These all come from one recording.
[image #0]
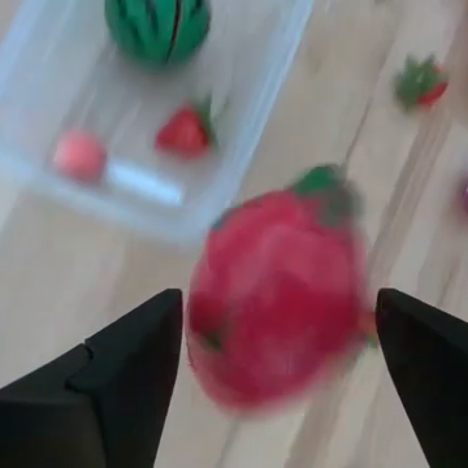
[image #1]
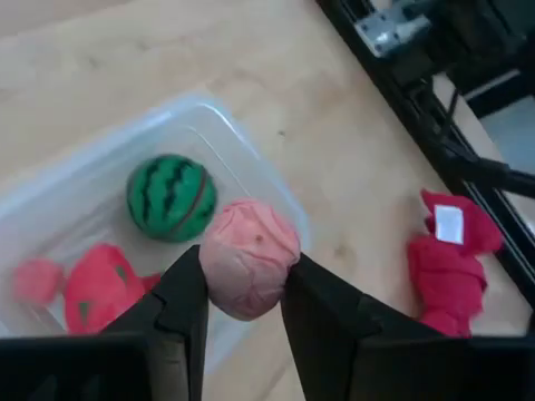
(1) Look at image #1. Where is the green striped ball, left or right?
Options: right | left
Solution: left
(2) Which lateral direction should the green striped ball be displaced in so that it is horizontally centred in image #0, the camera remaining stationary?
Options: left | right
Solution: right
